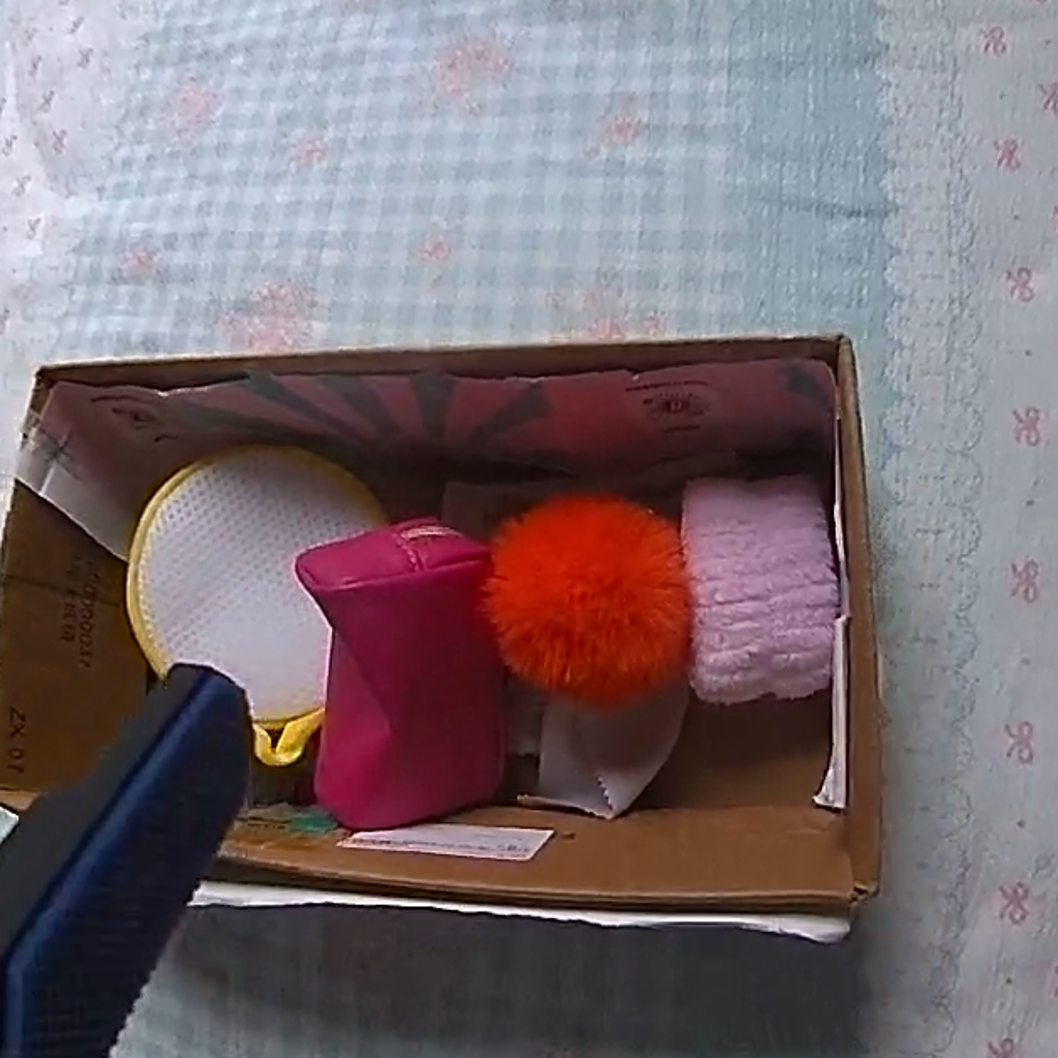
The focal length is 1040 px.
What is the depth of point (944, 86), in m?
0.445
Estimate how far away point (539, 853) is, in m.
0.296
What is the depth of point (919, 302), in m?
0.416
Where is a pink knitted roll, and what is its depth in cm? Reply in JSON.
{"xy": [758, 538], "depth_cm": 34.4}
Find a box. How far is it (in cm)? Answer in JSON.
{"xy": [758, 826], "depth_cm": 31.7}
